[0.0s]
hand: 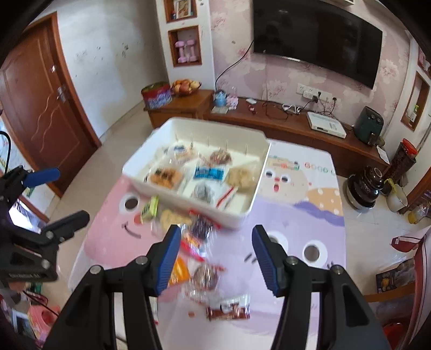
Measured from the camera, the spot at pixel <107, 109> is 67.5 inches away.
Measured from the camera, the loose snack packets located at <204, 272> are 10.5 inches away.
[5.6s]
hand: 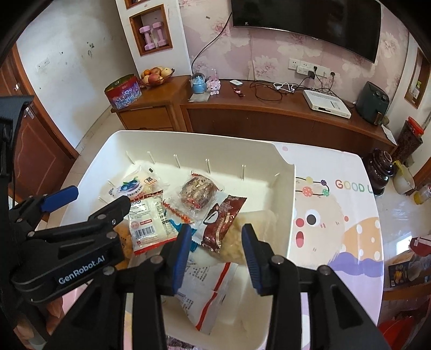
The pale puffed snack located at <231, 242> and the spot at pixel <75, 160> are 84.6 inches apart.
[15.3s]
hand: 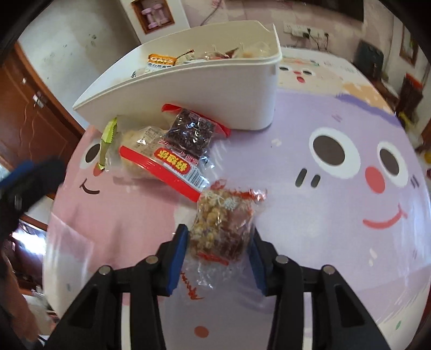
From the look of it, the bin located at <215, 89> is 4.8 inches from the camera.
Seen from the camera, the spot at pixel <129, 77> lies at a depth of 10.8 inches.
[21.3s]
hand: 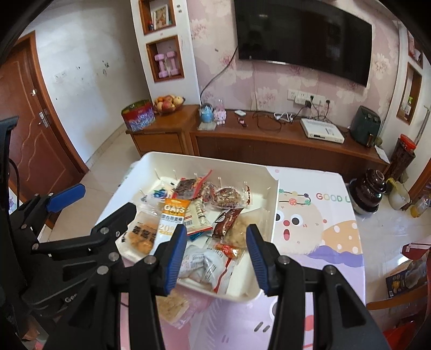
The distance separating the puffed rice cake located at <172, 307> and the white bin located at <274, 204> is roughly 9.6 inches.
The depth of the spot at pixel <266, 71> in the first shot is 43.6 inches.
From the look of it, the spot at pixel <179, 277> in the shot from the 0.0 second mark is 10.6 inches from the camera.
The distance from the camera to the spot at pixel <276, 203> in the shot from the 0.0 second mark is 14.7 inches.
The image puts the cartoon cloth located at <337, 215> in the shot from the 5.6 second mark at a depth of 8.8 inches.
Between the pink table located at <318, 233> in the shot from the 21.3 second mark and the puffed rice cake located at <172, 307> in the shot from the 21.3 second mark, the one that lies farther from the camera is the pink table.
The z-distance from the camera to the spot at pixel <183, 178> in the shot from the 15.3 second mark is 5.1 inches.
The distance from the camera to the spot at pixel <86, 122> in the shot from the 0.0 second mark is 56.5 inches.
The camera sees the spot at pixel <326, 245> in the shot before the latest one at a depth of 4.2 inches.
